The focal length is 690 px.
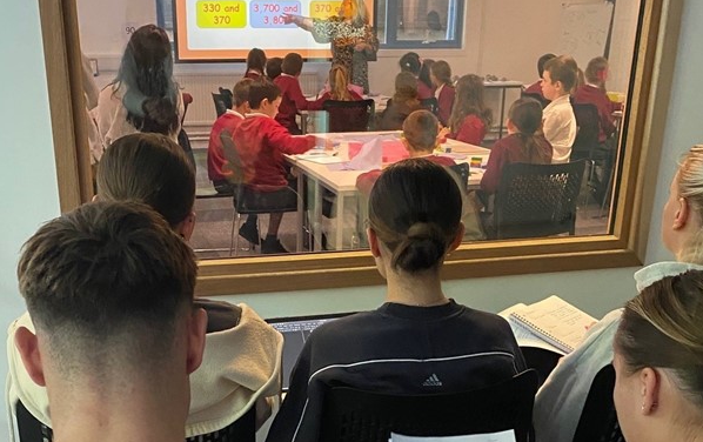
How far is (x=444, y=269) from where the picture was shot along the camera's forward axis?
2294mm

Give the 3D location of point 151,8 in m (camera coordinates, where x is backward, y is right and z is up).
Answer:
(-3.37, -0.98, 1.03)

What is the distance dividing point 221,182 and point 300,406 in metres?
2.04

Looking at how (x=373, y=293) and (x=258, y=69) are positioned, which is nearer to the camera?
(x=373, y=293)

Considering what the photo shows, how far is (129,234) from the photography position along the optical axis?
0.70 m

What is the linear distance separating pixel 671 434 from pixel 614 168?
1747 millimetres

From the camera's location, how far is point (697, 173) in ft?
4.75

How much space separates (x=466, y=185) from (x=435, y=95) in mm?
1084

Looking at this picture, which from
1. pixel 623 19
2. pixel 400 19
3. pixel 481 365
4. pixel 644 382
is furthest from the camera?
pixel 400 19

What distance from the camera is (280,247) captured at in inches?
99.5

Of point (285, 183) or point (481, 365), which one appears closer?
point (481, 365)

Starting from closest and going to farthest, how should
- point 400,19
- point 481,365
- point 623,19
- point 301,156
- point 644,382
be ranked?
1. point 644,382
2. point 481,365
3. point 623,19
4. point 301,156
5. point 400,19

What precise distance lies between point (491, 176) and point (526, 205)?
229 millimetres

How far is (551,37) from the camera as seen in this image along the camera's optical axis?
4.68m

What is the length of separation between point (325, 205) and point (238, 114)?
65 centimetres

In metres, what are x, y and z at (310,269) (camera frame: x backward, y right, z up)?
(-2.23, -0.13, -0.16)

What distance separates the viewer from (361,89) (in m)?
3.75

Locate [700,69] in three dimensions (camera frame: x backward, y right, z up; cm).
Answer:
(-228, 115, 50)

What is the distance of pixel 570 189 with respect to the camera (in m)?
2.78

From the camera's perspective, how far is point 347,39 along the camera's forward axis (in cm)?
393

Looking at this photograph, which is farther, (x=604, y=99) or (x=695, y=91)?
(x=604, y=99)

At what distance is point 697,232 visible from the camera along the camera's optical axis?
1435 millimetres

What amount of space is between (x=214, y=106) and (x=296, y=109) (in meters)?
0.42
